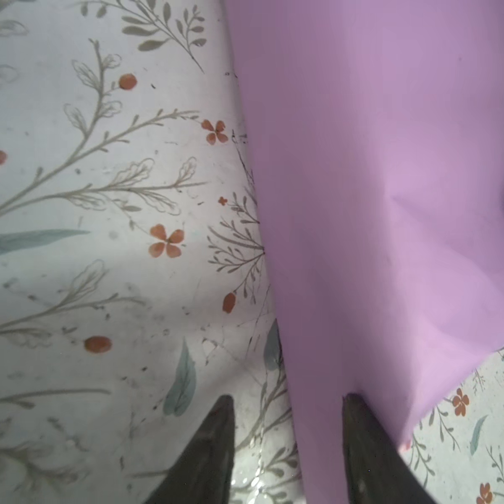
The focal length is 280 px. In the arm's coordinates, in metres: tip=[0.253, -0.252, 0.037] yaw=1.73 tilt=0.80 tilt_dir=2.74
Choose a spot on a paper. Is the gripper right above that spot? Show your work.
Paper: pixel (392, 174)
Where the gripper would land: (249, 385)
Error right in the image: about 0.012 m
Error up in the image: about 0.067 m
Image right, in the arm's axes = (cos(yaw), sin(yaw)) = (cos(1.73), sin(1.73)) = (-0.159, 0.987)
Image up, in the arm's axes = (-sin(yaw), cos(yaw)) = (-0.987, -0.159)
Move = error right * image right + error up * image up = 0.012 * (-0.159, 0.987) + 0.067 * (-0.987, -0.159) = (-0.068, 0.001) m
Goal = tip + move = (0.253, -0.252) + (-0.068, 0.001) = (0.185, -0.251) m
Distance to move = sqrt((-0.068)^2 + 0.001^2) = 0.068 m
Lined up (within 0.02 m)? 0.068 >= 0.02, so no
